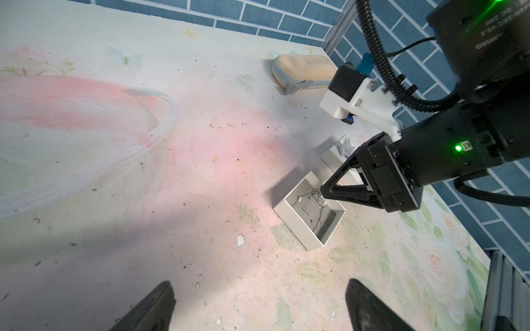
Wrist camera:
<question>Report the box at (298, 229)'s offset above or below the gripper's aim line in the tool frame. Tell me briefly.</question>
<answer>Move 7 centimetres down.</answer>
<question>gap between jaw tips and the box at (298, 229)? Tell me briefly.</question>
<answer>The box at (298, 229) is 15 centimetres away.</answer>
